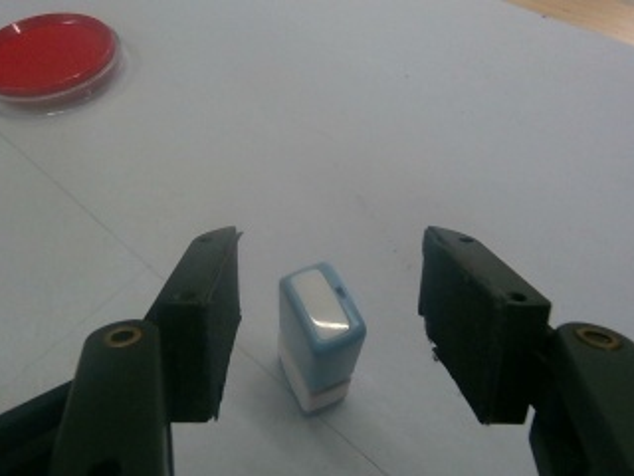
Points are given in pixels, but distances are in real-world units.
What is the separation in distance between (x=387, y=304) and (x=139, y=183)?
12.6 cm

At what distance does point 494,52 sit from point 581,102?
0.059 metres

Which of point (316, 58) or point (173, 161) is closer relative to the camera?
point (173, 161)

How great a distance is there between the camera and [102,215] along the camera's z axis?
0.618 ft

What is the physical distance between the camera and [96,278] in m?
0.171

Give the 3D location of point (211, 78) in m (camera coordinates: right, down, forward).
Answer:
(-0.062, -0.093, 0.247)

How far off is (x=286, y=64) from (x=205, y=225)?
12.3 cm

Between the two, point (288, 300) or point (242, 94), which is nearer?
point (288, 300)

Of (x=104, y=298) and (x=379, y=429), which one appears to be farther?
(x=104, y=298)

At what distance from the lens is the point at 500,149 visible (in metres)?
0.224

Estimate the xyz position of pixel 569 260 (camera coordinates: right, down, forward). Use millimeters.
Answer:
(107, 10, 188)

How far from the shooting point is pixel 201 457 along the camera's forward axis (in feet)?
0.449

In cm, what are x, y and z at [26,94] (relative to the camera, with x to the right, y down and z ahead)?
(-15.0, -7.4, 21.2)

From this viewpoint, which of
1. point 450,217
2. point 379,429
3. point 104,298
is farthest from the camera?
point 450,217

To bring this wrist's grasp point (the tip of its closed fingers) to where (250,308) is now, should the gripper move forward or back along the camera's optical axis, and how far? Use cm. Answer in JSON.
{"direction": "forward", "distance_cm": 5.4}

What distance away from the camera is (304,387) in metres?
0.125

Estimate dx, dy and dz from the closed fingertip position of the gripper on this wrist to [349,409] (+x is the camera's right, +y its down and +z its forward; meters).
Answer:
(0.009, 0.052, 0.035)

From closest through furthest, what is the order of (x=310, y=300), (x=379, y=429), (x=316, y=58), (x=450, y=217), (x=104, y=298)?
(x=310, y=300) → (x=379, y=429) → (x=104, y=298) → (x=450, y=217) → (x=316, y=58)

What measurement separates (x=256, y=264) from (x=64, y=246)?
8.4 centimetres

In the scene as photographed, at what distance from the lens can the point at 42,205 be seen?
0.624 feet

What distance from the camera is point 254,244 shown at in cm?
18.3

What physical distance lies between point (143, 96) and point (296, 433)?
19.4 centimetres

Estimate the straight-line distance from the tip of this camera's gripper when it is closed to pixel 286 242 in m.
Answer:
0.074

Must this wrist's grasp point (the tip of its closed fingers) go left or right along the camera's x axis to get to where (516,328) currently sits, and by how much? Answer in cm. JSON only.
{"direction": "right", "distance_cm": 2.9}

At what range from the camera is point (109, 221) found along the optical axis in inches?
7.36

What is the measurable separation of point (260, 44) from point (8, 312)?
0.667 ft

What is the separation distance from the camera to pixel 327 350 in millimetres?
100
